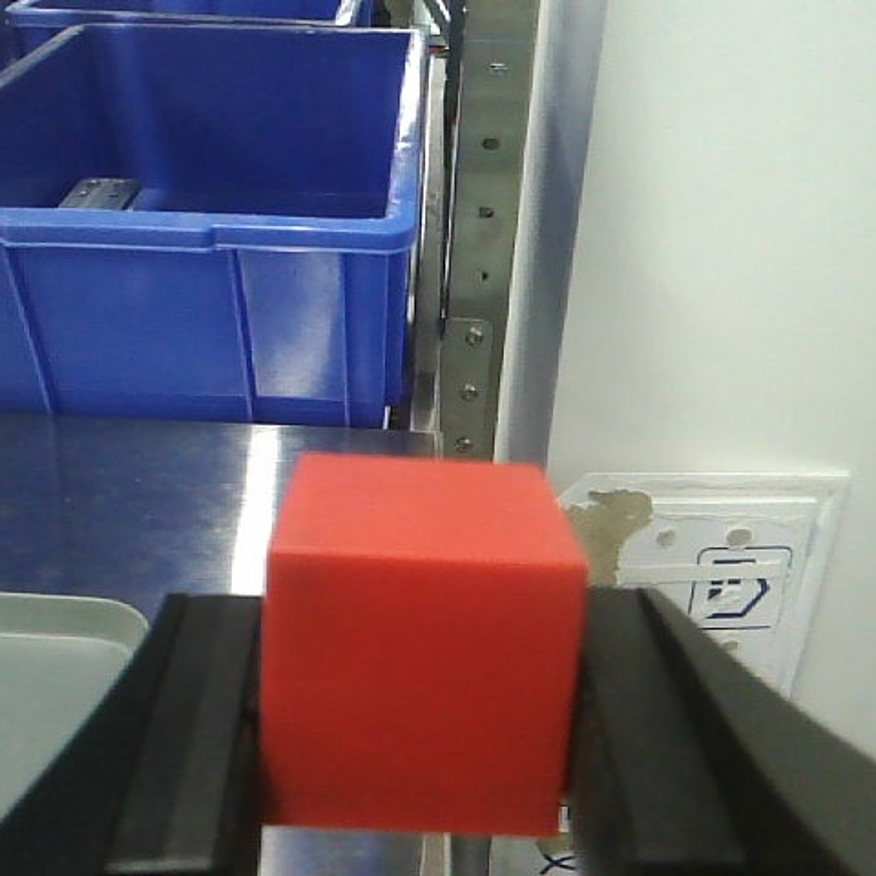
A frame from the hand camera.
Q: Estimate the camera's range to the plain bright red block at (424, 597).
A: 8.9 cm
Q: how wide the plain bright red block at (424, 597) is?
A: 3.3 cm
